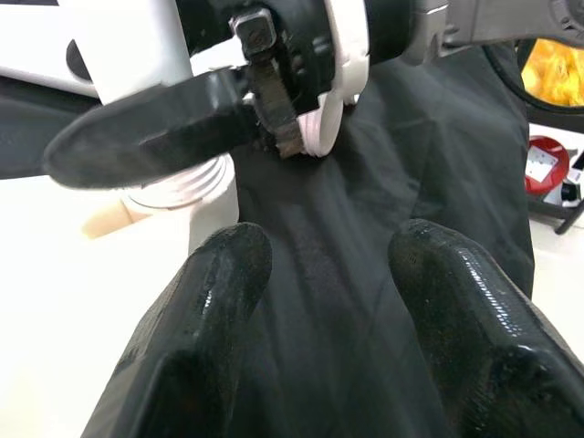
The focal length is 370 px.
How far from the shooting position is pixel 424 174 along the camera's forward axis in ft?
0.782

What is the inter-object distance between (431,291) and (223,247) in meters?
0.044

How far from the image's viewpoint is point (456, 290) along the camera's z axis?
0.067 meters

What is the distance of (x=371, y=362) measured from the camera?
162 mm

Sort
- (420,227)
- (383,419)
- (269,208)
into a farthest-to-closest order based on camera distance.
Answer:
(269,208)
(383,419)
(420,227)

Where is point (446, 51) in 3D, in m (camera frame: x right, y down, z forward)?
(0.063, -0.070, 0.155)

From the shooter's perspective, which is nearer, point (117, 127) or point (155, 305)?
point (155, 305)

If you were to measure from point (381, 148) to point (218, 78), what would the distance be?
0.545ft

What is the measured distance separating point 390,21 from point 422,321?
0.355 ft

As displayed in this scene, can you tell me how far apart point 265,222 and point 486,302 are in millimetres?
158

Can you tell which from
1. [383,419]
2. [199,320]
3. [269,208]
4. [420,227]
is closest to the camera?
[199,320]

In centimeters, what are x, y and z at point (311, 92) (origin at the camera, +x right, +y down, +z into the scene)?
(0.5, -4.2, 12.5)

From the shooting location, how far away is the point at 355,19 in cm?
12.0

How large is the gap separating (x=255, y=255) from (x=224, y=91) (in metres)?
0.049

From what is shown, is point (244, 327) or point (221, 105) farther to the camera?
point (221, 105)

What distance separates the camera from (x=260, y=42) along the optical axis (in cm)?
11.0

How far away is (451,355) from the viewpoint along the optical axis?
68 mm

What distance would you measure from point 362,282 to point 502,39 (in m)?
0.121

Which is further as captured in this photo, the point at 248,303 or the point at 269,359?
the point at 269,359

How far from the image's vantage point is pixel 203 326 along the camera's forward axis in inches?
2.36

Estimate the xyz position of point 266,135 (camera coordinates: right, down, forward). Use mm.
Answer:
(-9, -26, 116)

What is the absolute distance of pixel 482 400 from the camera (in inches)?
2.39

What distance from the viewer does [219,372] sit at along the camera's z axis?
0.062 metres
